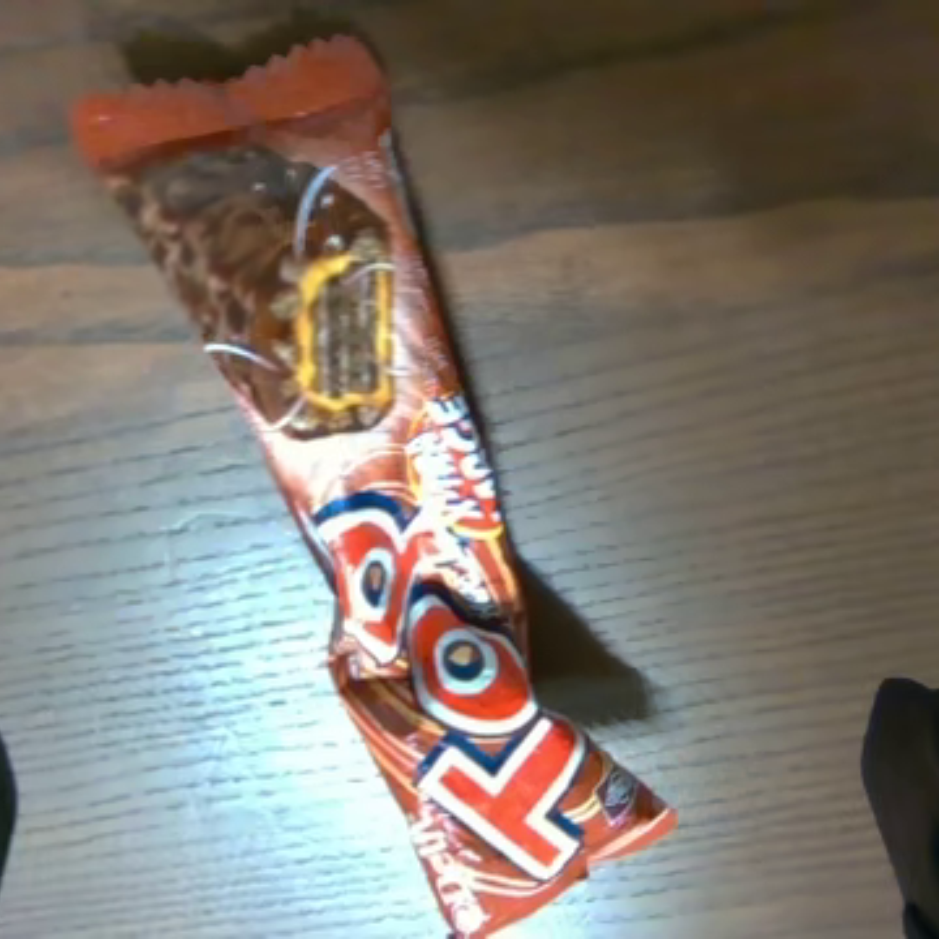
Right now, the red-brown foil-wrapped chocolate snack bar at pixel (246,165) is 3.8 in from the gripper tips.
